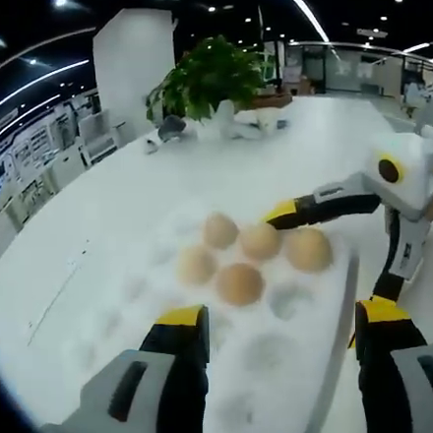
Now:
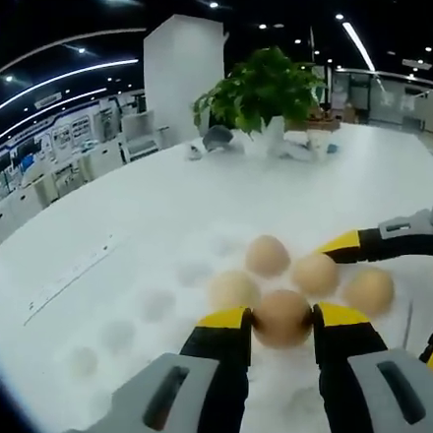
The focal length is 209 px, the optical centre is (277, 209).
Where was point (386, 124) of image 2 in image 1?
[342, 92]
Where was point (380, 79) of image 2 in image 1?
[335, 49]
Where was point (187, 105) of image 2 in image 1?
[140, 100]
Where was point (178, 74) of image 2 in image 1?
[129, 68]
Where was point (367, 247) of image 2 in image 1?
[304, 212]
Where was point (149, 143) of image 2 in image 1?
[107, 142]
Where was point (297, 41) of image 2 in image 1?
[248, 20]
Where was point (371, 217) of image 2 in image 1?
[318, 185]
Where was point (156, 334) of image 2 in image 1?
[138, 313]
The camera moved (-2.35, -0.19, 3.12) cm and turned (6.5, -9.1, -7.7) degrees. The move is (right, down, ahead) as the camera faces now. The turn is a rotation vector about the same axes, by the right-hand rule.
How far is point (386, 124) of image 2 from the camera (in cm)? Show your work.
Match in image 1: (342, 92)
Lens distortion: too large to triangulate
Estimated depth ≈ 510.5 cm
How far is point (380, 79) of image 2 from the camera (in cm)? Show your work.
Match in image 1: (335, 49)
Lens distortion: too large to triangulate
Estimated depth ≈ 455.9 cm
